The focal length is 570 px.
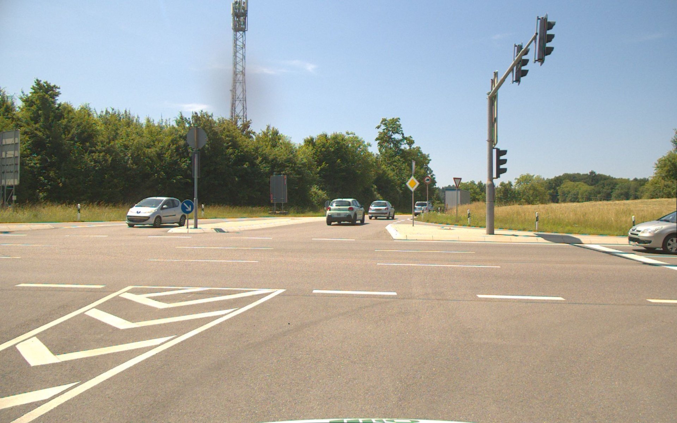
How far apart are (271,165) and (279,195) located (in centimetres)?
915

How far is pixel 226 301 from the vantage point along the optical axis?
354 inches

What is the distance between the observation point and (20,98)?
54.8 metres

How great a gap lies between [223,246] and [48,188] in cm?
3759

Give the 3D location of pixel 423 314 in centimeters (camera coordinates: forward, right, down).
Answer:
(825, 115, 147)

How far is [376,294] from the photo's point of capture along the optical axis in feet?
32.8

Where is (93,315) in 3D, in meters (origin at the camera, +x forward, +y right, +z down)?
(7.76, -3.41, 1.39)

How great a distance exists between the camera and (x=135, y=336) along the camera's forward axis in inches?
255

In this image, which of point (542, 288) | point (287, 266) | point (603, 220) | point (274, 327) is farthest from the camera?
point (603, 220)

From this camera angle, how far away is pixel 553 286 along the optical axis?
11148mm

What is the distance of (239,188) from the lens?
208 ft

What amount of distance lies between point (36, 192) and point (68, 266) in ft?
135

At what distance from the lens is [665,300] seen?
32.3 feet

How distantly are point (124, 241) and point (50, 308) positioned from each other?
12.3 meters

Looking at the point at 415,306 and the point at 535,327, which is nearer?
the point at 535,327

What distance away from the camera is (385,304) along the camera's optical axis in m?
9.04

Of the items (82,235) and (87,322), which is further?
(82,235)

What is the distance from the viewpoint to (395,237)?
22480 millimetres

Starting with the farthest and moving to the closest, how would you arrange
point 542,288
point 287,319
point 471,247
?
1. point 471,247
2. point 542,288
3. point 287,319

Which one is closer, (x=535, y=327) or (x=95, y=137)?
(x=535, y=327)

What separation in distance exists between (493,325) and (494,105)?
56.2 ft

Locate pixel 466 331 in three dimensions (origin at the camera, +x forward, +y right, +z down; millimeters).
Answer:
(7131, 1531, 1476)

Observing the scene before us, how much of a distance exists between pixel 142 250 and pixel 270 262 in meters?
5.03
